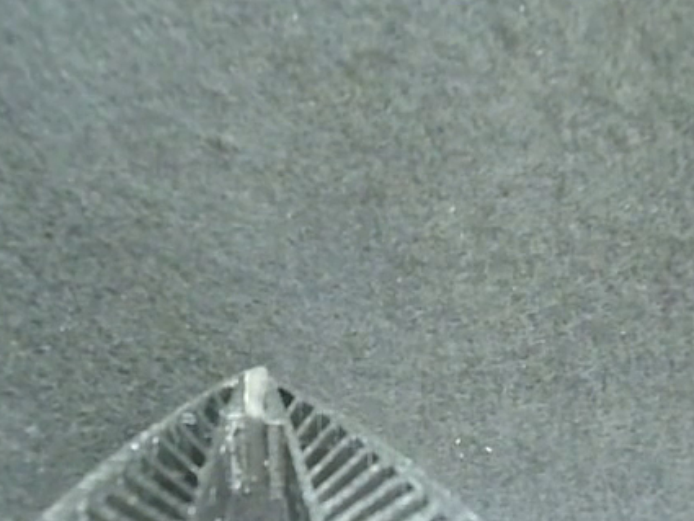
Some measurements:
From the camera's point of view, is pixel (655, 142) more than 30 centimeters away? No.
